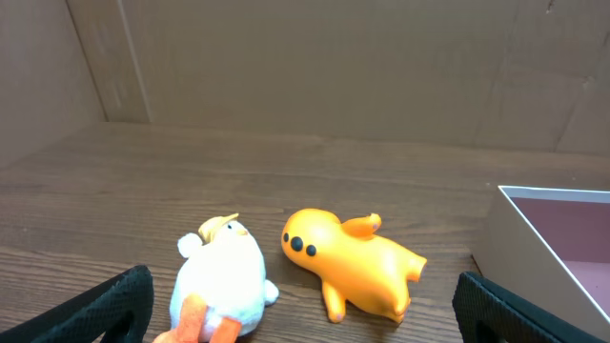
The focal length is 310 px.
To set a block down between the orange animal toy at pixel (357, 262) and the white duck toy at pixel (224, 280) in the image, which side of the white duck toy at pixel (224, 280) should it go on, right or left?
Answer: right
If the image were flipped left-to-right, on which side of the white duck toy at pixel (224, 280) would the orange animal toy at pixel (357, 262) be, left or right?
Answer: left
